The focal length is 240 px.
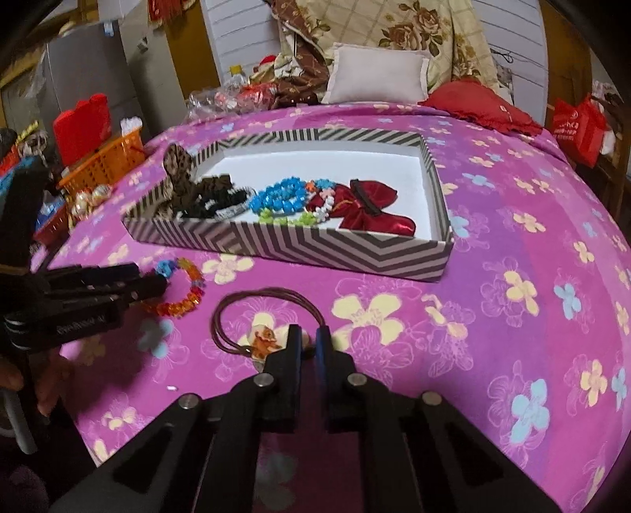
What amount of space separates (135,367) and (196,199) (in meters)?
0.20

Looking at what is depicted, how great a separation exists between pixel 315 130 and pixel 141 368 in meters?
0.34

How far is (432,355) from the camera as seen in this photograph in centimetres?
11.5

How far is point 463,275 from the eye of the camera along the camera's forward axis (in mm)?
146

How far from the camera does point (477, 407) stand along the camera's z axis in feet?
0.29

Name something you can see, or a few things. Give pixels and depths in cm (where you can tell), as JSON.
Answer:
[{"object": "brown hair tie", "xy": [237, 304]}, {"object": "striped box", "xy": [316, 249], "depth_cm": 15.7}, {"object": "white cartoon charm", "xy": [264, 338], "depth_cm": 13.5}]

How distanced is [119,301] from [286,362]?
0.357ft

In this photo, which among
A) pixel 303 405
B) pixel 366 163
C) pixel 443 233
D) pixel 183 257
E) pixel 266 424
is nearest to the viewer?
pixel 266 424

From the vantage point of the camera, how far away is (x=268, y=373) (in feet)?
0.28

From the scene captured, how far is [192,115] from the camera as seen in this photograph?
0.80 meters

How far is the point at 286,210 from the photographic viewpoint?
214 mm

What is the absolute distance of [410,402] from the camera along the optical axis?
68 millimetres

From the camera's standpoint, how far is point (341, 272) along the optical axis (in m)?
0.17

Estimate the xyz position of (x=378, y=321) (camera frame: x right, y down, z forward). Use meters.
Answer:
(0.044, 0.031, 0.137)

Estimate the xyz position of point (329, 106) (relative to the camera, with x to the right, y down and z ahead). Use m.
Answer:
(0.068, -0.457, 0.560)

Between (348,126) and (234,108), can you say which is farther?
(234,108)

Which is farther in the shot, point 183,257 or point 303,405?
point 183,257

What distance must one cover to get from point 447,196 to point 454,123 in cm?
40.0
